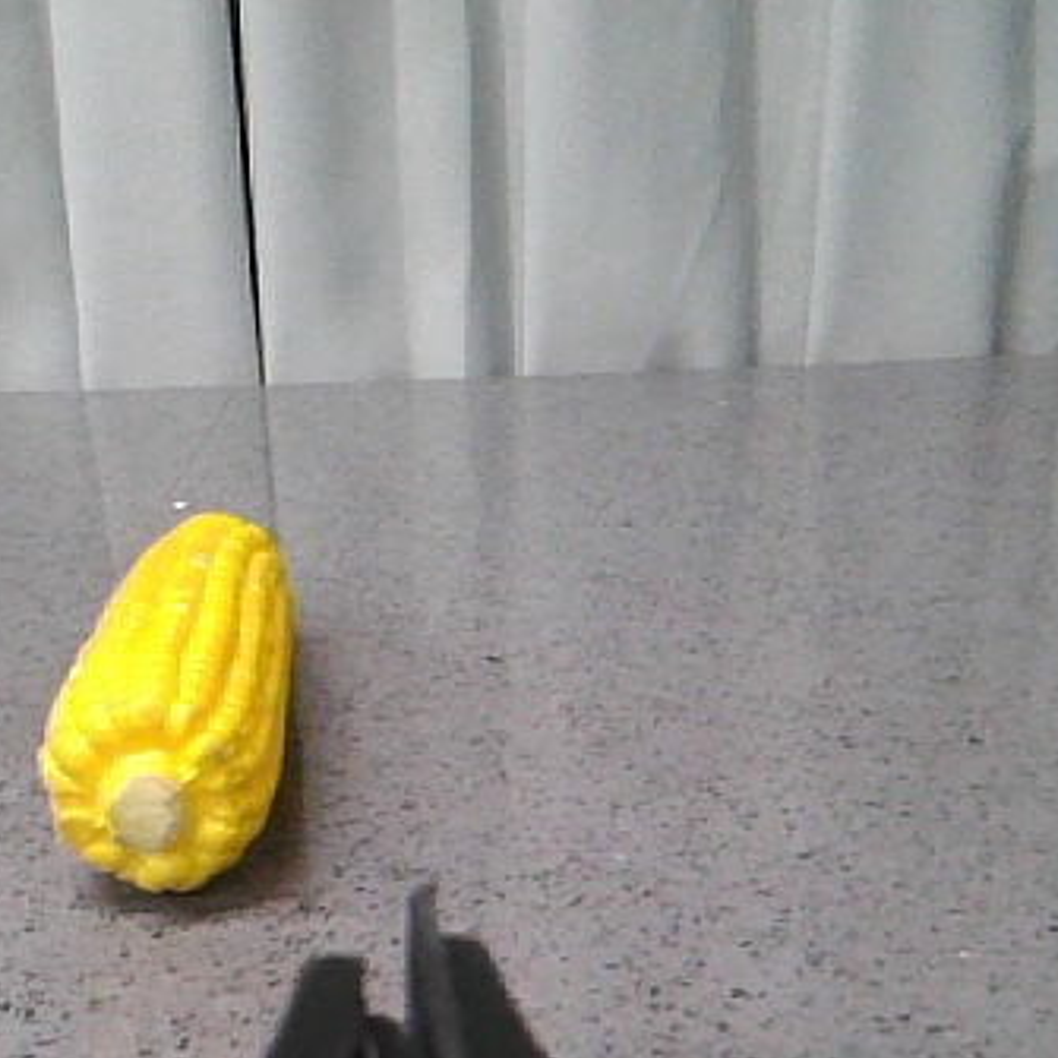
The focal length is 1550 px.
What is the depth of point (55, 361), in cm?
78.9
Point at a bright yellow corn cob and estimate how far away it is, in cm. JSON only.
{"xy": [165, 740], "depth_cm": 30.7}
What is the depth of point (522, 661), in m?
0.436
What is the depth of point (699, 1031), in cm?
27.7
